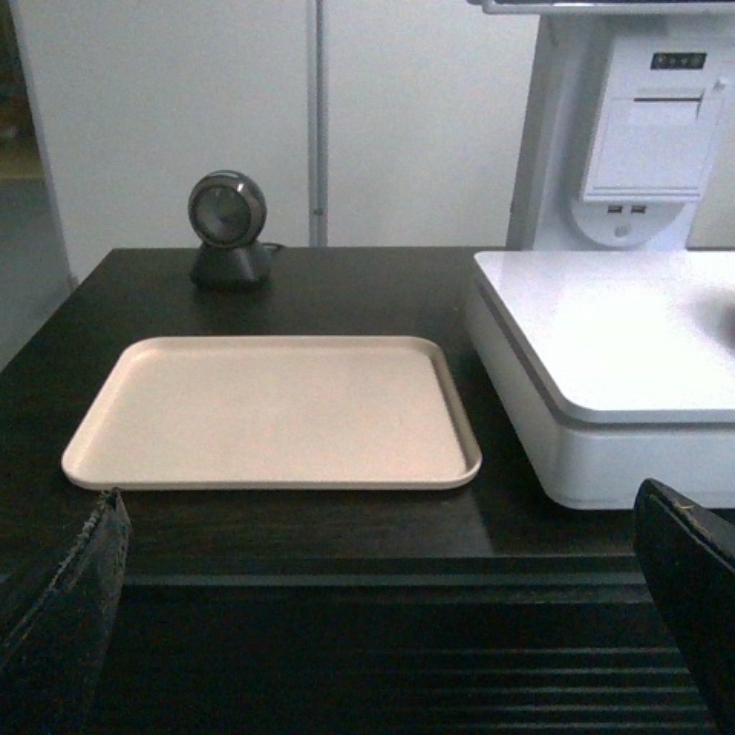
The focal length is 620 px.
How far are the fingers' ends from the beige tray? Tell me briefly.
Right now, the beige tray is 43 centimetres from the gripper tips.
